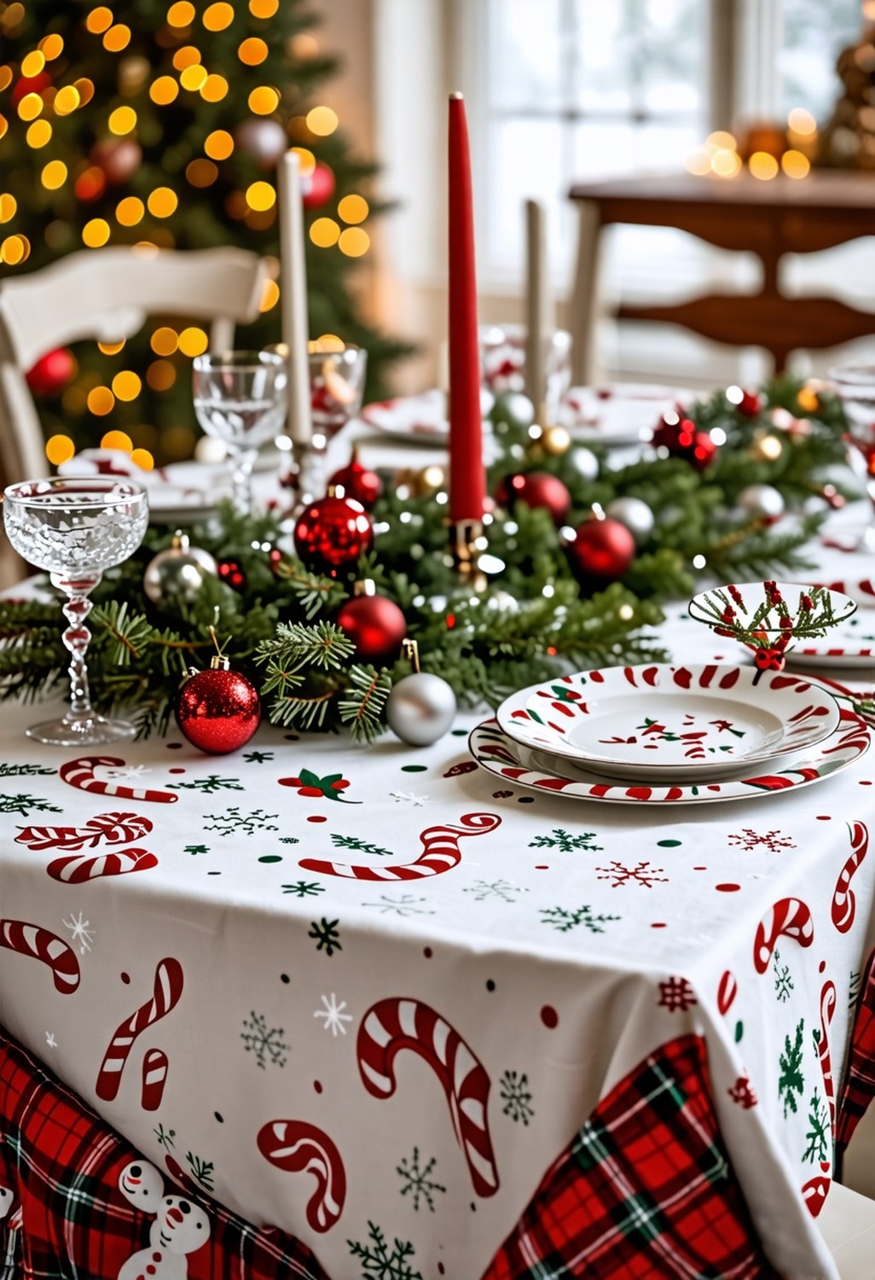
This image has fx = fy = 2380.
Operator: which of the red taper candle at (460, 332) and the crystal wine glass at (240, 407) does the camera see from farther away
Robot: The crystal wine glass.
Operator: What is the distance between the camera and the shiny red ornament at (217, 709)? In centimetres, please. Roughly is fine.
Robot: The shiny red ornament at (217, 709) sits about 164 centimetres away.
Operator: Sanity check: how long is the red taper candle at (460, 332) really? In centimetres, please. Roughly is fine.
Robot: It's 32 centimetres long.
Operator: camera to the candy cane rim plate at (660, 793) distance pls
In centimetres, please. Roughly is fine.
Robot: 155 centimetres.
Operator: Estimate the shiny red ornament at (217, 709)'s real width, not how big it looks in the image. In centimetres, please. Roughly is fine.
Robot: I'd estimate 6 centimetres.
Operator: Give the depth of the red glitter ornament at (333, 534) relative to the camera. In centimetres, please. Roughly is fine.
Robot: Estimated at 181 centimetres.
